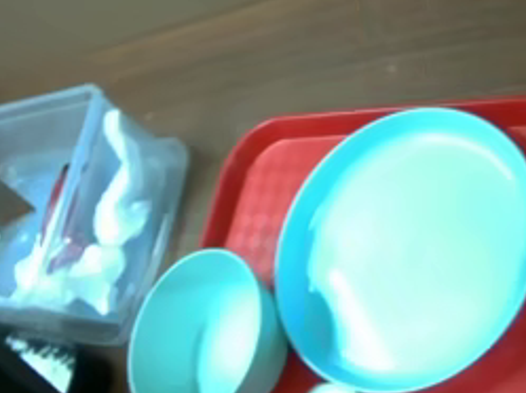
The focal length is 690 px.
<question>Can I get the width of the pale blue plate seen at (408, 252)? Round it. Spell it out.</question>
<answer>Eighteen centimetres.</answer>
